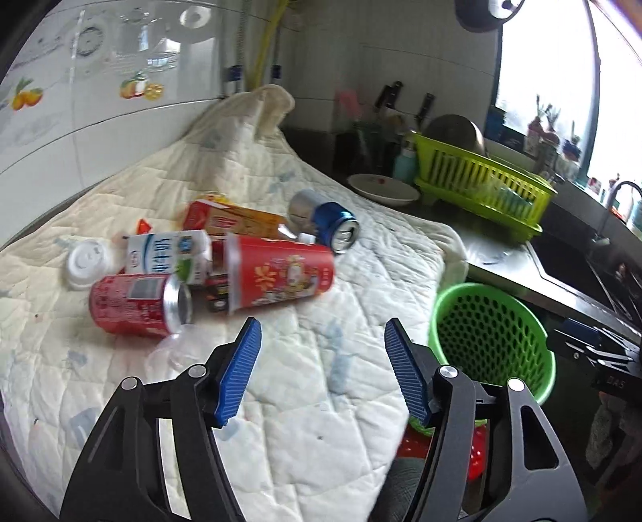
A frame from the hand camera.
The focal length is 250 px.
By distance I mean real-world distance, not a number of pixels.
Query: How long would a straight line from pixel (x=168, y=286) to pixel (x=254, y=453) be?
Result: 6.4 inches
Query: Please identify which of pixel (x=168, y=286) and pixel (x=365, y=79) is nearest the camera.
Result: Pixel (x=168, y=286)
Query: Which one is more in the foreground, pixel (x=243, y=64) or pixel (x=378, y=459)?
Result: Pixel (x=378, y=459)
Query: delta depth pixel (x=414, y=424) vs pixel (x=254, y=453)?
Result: 9.9 inches
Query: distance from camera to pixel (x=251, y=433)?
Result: 6.3 inches
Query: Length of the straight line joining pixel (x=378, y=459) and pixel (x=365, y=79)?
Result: 40.4 inches
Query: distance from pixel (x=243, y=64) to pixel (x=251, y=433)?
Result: 27.8 inches
